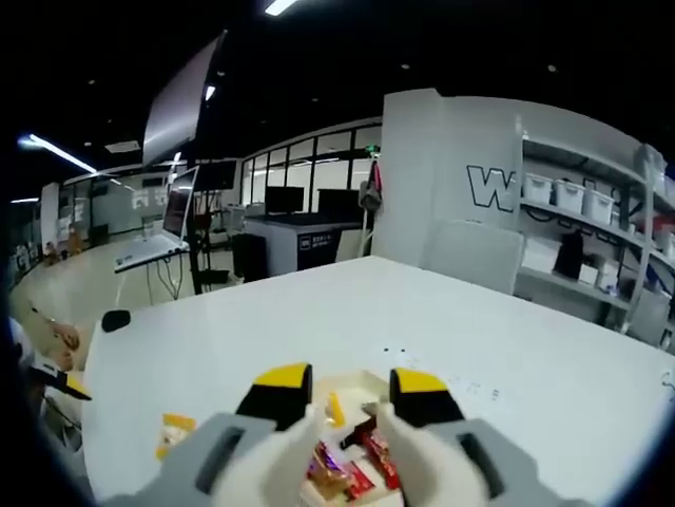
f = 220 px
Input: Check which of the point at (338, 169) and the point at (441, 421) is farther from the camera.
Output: point at (338, 169)
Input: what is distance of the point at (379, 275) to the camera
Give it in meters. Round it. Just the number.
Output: 0.83
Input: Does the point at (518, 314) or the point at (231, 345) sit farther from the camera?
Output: point at (518, 314)
